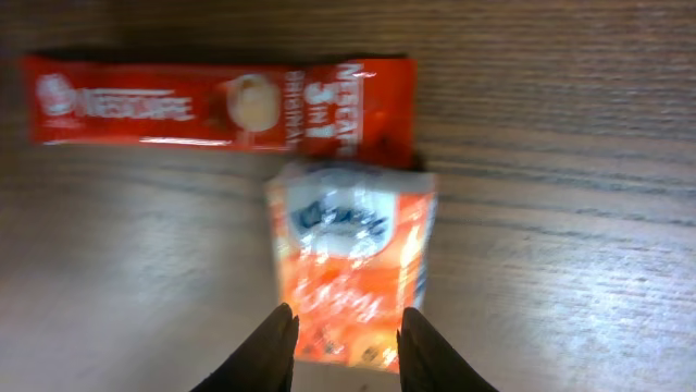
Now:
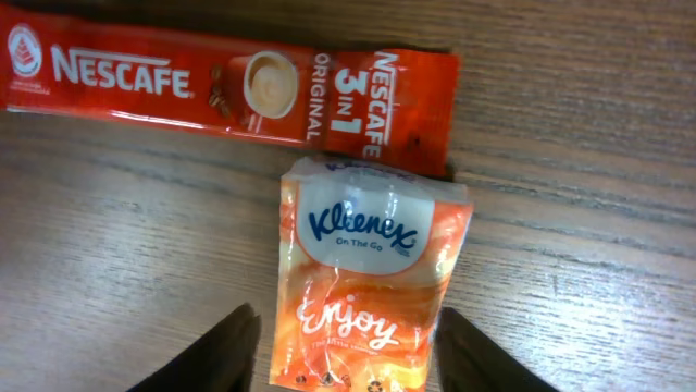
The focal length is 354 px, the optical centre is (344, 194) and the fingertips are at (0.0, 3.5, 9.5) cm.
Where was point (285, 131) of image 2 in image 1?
[270, 141]
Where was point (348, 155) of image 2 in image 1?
[327, 156]
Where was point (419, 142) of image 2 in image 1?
[386, 139]
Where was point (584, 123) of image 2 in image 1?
[536, 107]
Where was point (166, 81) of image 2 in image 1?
[169, 108]
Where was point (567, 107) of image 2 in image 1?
[519, 94]
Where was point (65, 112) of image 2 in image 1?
[91, 141]
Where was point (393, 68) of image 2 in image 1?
[356, 76]
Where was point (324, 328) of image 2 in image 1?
[319, 307]
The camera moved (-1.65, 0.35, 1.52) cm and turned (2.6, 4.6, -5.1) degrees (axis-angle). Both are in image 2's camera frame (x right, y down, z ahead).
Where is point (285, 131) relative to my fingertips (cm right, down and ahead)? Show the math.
Same point in image 1: (270, 141)
Lens distortion: small
Without the rotation = (270, 141) rotated by (-2.6, -4.6, 5.1) degrees = (245, 149)
Shift in x = 245 - 285 = -40 px
Pixels from centre = 245 - 344 = -99 px
Depth = (focal length · move right - pixels from centre · move ahead) / shift = (354 · (-1.65) - (-99) · 1.52) / (-40) = (-584.1 - (-150.48)) / (-40) = -433.62 / (-40) = 10.8 cm
Right of the camera = (x - centre x) · depth / focal length = (285 - 344) · 10.8 / 354 = -1.8 cm
Down from the camera = (y - centre y) · depth / focal length = (131 - 194) · 10.8 / 354 = -1.9 cm
Offset = (right, down, depth) - fingertips = (-1.8, -1.9, 10.8) - (0.0, 3.5, 9.5) = (-1.8, -5.4, 1.3) cm
Is that point where the fingertips would close? no
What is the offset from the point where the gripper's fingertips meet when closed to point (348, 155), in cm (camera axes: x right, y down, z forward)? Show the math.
Same point in image 1: (327, 156)
Lens distortion: small
Without the rotation = (327, 156) rotated by (-2.6, -4.6, 5.1) degrees = (301, 169)
Shift in x = 301 - 348 = -47 px
Pixels from centre = 301 - 344 = -43 px
Depth = (focal length · move right - pixels from centre · move ahead) / shift = (354 · (-1.65) - (-43) · 1.52) / (-47) = (-584.1 - (-65.36)) / (-47) = -518.74 / (-47) = 11.0 cm
Right of the camera = (x - centre x) · depth / focal length = (348 - 344) · 11.0 / 354 = 0.1 cm
Down from the camera = (y - centre y) · depth / focal length = (155 - 194) · 11.0 / 354 = -1.2 cm
Offset = (right, down, depth) - fingertips = (0.1, -1.2, 11.0) - (0.0, 3.5, 9.5) = (0.1, -4.7, 1.5) cm
Is that point where the fingertips would close? no
